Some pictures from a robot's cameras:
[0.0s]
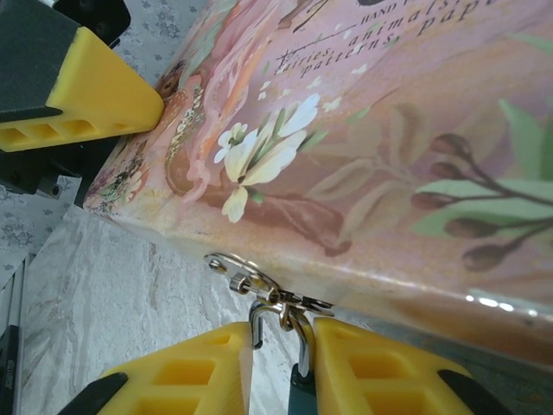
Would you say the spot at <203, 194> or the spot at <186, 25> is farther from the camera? The spot at <186, 25> lies farther out.
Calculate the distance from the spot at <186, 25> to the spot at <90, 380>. Close to 62.4cm.
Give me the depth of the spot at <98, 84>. Depth: 12.3cm.
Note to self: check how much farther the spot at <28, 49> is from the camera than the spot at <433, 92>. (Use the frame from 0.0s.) Roughly 6.7cm.
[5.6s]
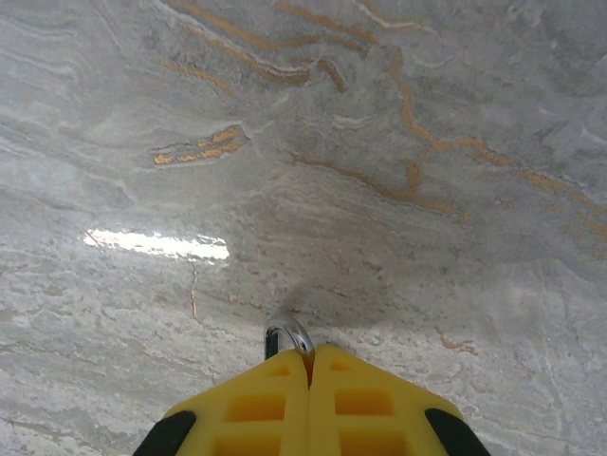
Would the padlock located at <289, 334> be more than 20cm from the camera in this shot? No.
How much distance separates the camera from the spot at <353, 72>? About 8.2cm from the camera.
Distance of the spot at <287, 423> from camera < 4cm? No.
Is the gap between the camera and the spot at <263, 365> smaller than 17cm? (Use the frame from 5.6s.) Yes.
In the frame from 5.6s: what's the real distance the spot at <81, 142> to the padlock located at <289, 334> Straight line: 7.2cm.
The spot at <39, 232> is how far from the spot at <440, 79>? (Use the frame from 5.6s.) Close to 10.9cm.
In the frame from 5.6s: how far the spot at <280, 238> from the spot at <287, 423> They're about 4.8cm apart.
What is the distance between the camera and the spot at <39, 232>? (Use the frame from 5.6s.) Maybe 9.9cm.
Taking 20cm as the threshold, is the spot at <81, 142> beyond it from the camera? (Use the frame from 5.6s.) No.
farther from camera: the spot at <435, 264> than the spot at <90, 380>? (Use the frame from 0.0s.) No.
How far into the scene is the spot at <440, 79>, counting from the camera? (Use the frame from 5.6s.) Somewhere near 8.2cm.
